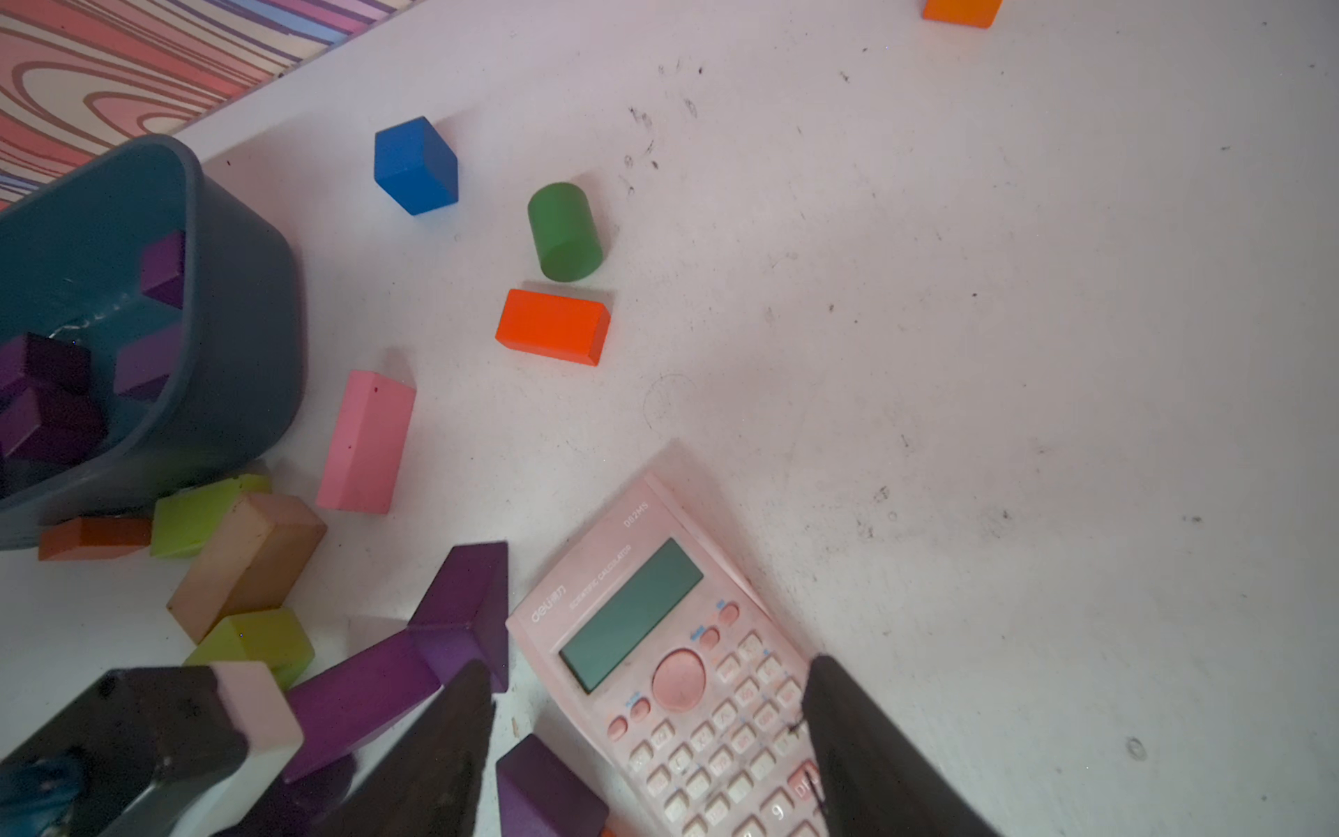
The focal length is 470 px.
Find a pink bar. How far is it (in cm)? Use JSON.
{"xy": [360, 463], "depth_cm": 21.7}
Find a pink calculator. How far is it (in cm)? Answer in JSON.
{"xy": [653, 643], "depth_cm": 17.9}
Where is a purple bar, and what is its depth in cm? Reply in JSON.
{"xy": [360, 695], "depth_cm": 19.5}
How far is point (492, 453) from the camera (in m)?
0.229
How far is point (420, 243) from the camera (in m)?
0.269
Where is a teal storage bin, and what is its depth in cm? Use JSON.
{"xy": [225, 358], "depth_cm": 21.6}
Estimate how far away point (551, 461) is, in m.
0.221
